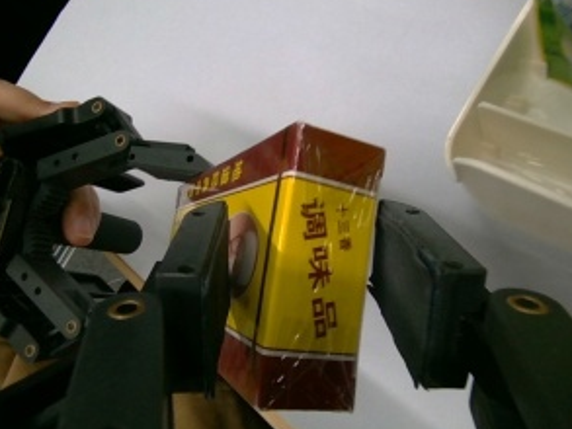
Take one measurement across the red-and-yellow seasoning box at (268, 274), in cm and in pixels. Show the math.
Physical span ≈ 6.3 cm
Opposite edges: (252, 404), (287, 127)
Apparent span = √((287 - 252)² + (404 - 127)²) = 279 px
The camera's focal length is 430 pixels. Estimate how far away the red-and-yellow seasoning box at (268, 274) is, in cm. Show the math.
Distance from the camera = focal length · physical span / apparent span = 430 · 6.3 / 279 = 9.7 cm
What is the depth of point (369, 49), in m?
0.29
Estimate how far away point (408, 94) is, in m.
0.27
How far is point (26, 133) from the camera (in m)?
0.19
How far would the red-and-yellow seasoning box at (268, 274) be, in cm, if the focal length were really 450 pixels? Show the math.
Distance from the camera = focal length · physical span / apparent span = 450 · 6.3 / 279 = 10.2 cm
